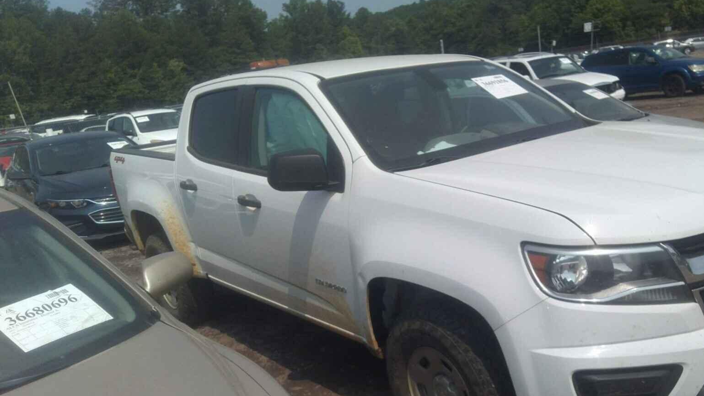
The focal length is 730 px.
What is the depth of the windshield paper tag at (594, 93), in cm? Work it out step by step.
Opposite edges: (583, 90), (609, 95)
Actual size ≈ 36.8 cm
Size in pixels = sqrt((609 - 583)^2 + (95 - 90)^2) = 26 px
Distance from the camera = focal length * actual size / size in pixels = 730 * 36.8 / 26 = 1033.2 cm
